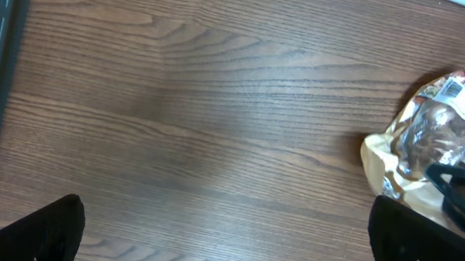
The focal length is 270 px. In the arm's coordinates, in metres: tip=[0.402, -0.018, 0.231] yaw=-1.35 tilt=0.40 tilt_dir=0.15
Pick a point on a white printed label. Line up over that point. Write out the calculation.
White printed label: pixel (455, 96)
Spot straight below the gripper: (215, 131)
Offset right in the image: about 0.282 m
Offset up in the image: about 0.047 m
Image right, in the arm's axes = (cos(yaw), sin(yaw)) = (cos(-1.35), sin(-1.35)) = (0.219, -0.976)
Image up, in the arm's axes = (-sin(yaw), cos(yaw)) = (0.976, 0.219)
Move = offset right * image right + offset up * image up = 0.282 * (0.219, -0.976) + 0.047 * (0.976, 0.219) = (0.108, -0.265) m
Goal = tip + move = (0.402, -0.018) + (0.108, -0.265) = (0.510, -0.283) m
Distance to move = sqrt(0.108^2 + (-0.265)^2) = 0.286 m
Lined up already (within 0.02 m)? 0.286 >= 0.02, so no
